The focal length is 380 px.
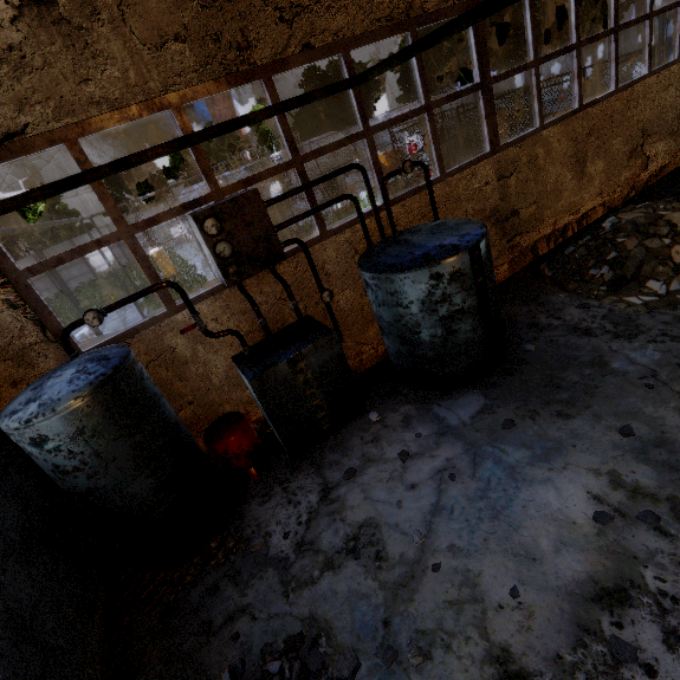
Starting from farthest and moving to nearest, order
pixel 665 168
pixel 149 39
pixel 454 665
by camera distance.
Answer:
pixel 665 168, pixel 149 39, pixel 454 665

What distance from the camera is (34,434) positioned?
12.4ft

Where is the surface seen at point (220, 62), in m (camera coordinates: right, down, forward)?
(-1.53, -3.55, 4.72)

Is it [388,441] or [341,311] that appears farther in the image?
[341,311]

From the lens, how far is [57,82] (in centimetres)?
406

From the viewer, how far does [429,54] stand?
25252 mm

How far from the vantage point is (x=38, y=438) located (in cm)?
380

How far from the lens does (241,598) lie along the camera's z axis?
434 centimetres

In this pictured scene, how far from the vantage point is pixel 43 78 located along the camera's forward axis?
4.00m

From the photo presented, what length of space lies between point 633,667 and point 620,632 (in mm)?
222

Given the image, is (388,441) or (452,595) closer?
(452,595)

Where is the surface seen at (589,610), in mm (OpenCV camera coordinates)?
(2086, 2261, 3251)

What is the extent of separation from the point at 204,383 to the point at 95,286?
27.7 meters

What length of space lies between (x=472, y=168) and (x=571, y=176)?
10.2 feet

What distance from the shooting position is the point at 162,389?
18.3ft

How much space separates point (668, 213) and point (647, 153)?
4280 millimetres

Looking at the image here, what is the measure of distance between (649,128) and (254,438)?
39.1 ft

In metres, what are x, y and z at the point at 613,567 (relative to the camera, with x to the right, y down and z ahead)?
(2.43, 2.01, 3.44)

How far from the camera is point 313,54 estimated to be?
5249 millimetres

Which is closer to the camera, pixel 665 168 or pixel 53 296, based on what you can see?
pixel 665 168

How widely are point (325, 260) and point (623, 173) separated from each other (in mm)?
8528

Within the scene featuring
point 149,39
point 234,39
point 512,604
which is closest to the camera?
point 512,604

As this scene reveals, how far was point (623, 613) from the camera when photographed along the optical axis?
3.17 meters
